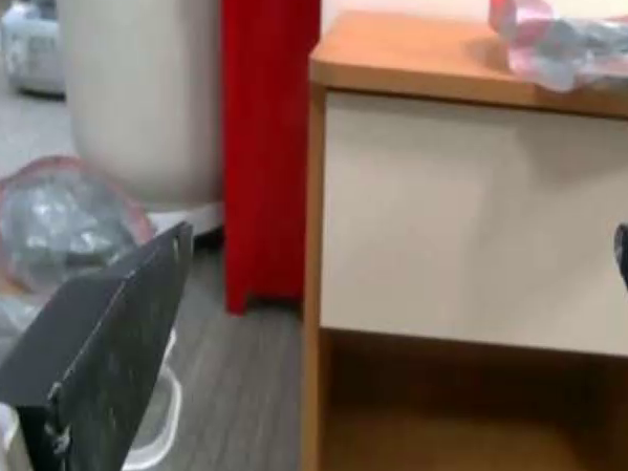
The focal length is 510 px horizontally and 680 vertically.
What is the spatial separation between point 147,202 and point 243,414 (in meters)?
0.417

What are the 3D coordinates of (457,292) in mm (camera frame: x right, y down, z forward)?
(113, 33, 396)

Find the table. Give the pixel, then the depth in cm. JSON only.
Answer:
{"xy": [574, 217], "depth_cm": 36.5}

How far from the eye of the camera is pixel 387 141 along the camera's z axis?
364 millimetres

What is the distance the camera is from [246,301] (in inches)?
38.02

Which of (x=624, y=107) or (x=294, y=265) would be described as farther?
(x=294, y=265)

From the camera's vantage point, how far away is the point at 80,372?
8.3 cm

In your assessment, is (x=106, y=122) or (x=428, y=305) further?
(x=106, y=122)

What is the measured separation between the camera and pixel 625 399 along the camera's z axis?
1.979 ft

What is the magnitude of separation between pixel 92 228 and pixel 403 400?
565 mm

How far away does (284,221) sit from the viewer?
905mm

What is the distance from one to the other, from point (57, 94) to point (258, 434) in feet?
5.579

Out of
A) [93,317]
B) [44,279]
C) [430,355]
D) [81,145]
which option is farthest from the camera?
[81,145]

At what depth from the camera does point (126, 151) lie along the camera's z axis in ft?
3.219

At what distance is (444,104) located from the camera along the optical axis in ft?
1.148

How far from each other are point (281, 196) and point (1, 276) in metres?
0.496

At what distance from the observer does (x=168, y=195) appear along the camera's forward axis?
3.356 ft

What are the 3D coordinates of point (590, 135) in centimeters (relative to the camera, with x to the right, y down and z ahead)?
(19.5, -5.3, 34.4)
